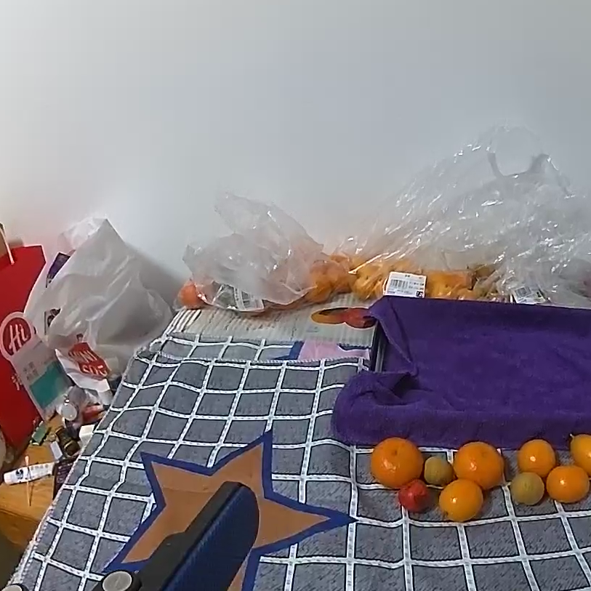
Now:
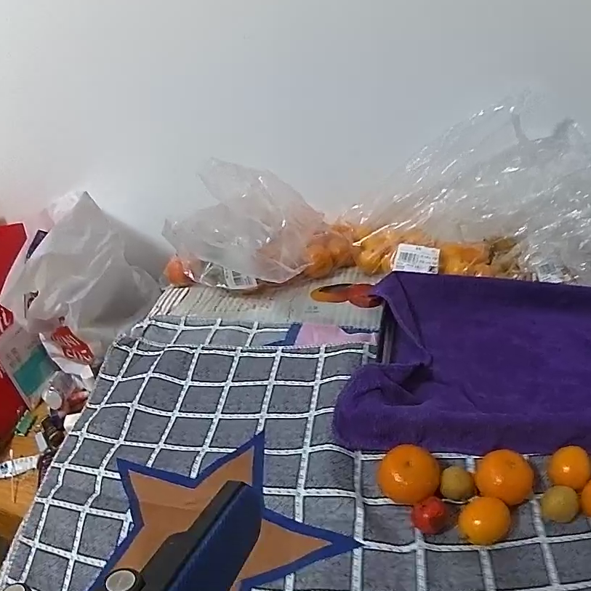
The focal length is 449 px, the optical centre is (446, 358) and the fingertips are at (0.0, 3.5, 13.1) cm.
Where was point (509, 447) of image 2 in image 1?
[484, 440]
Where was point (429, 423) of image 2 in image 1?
[414, 420]
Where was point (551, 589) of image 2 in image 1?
[519, 558]
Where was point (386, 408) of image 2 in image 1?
[378, 408]
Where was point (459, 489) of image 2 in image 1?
[440, 475]
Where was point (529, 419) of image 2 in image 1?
[501, 416]
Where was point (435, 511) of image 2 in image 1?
[418, 490]
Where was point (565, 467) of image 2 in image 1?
[531, 457]
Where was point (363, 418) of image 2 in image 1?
[357, 416]
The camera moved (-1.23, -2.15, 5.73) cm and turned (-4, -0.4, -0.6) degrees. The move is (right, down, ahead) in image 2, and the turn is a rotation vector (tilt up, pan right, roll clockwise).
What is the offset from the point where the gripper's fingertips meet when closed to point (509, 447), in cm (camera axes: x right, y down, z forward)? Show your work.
Match in image 1: (484, 440)
Lens distortion: small
Without the rotation = (484, 440) rotated by (4, 0.4, 0.6) degrees = (486, 408)
Shift in y = 408 - 447 = -39 px
Pixels from centre = 408 - 358 = 50 px
Depth = (focal length * move down - pixels from centre * move ahead) / shift = (449 * (-2.15) - 50 * 5.73) / (-39) = (-965.35 - 286.5) / (-39) = -1251.85 / (-39) = 32.1 cm
Right of the camera ≈ 4.6 cm
Down from the camera ≈ 6.5 cm
Offset = (right, down, depth) - fingertips = (4.6, 6.5, 32.1) - (0.0, 3.5, 13.1) = (4.6, 3.0, 19.0) cm
Would the fingertips close on that exact spot? no
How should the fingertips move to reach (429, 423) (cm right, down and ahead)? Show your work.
Match in image 1: (414, 420)
Lens distortion: small
Without the rotation = (414, 420) rotated by (4, 0.4, 0.6) degrees = (417, 388)
Shift in y = 388 - 423 = -35 px
Pixels from centre = 388 - 358 = 30 px
Depth = (focal length * move down - pixels from centre * move ahead) / shift = (449 * (-2.15) - 30 * 5.73) / (-35) = (-965.35 - 171.9) / (-35) = -1137.25 / (-35) = 32.5 cm
Right of the camera = (x - centre x) * depth / focal length = (429 - 446) * 32.5 / 449 = -1.2 cm
Down from the camera = (y - centre y) * depth / focal length = (423 - 358) * 32.5 / 449 = 4.7 cm
Offset = (right, down, depth) - fingertips = (-1.2, 4.7, 32.5) - (0.0, 3.5, 13.1) = (-1.2, 1.2, 19.4) cm
Would the fingertips close on that exact spot? no
